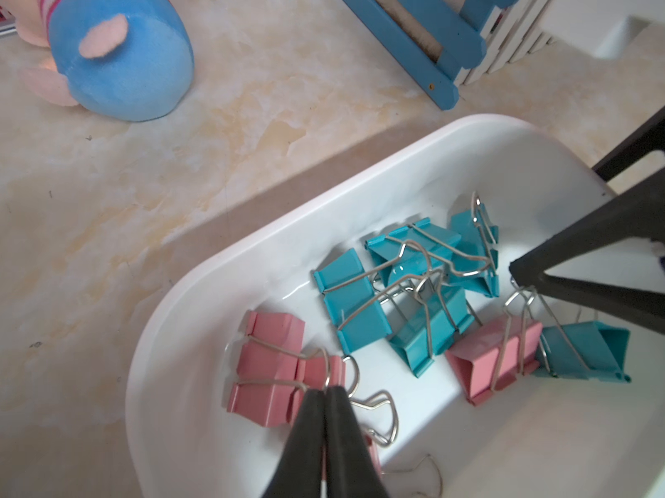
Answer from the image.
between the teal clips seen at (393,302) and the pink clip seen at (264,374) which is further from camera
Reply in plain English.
The teal clips is further away.
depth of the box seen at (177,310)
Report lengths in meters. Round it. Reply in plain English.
Close to 0.11 m.
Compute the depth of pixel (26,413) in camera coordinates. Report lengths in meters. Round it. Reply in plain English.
0.14 m or so.
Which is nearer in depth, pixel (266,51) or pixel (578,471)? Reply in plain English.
Pixel (578,471) is the nearer one.
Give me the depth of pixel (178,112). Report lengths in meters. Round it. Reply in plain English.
About 0.22 m from the camera.
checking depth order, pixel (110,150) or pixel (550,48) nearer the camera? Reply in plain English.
It's pixel (110,150).
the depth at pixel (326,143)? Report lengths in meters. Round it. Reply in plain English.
The camera is 0.23 m from pixel (326,143).
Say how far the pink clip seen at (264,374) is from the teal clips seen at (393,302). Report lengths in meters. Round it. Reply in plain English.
Roughly 0.09 m in a straight line.
